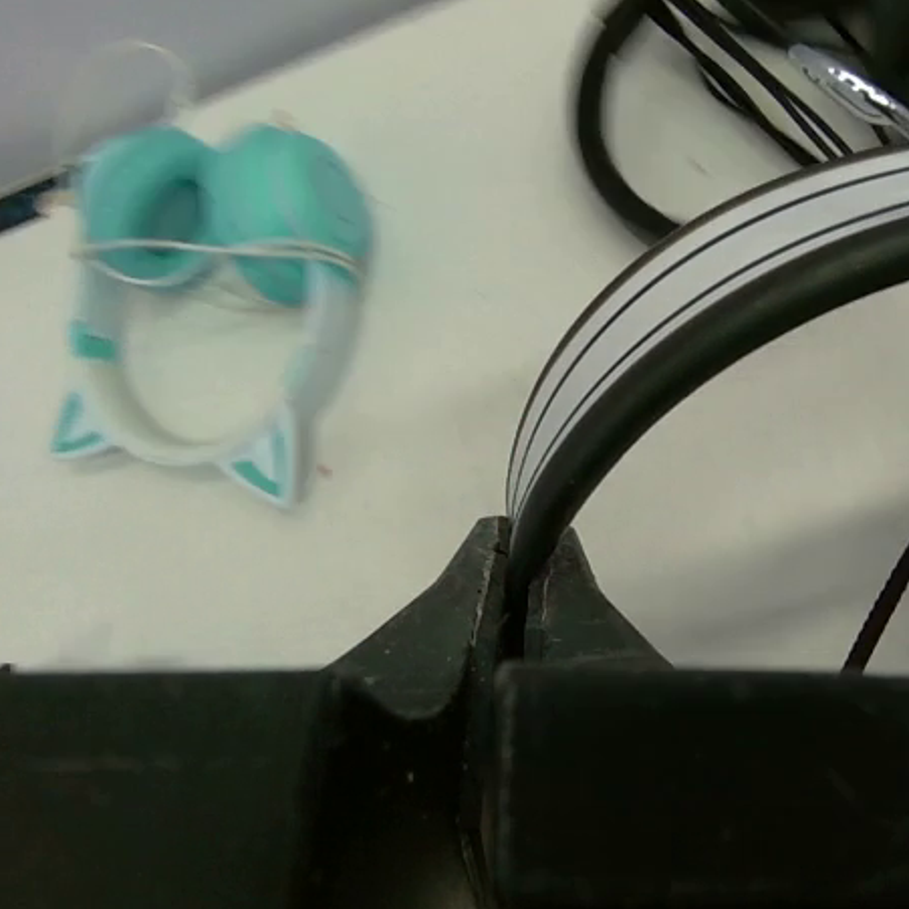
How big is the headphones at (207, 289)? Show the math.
Actual span ≈ 16.6 cm
Edge pixels: (178, 464), (234, 137)
Span in pixels = √((234 − 178)² + (464 − 137)²) = 332 px
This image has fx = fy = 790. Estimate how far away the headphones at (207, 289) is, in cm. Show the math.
Distance = focal length × actual span / span in pixels = 790 × 16.6 / 332 = 39.5 cm
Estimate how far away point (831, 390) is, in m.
0.336
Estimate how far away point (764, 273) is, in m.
0.087
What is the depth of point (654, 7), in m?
0.382
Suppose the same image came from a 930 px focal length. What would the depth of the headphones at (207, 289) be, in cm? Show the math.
Distance = focal length × actual span / span in pixels = 930 × 16.6 / 332 = 46.5 cm
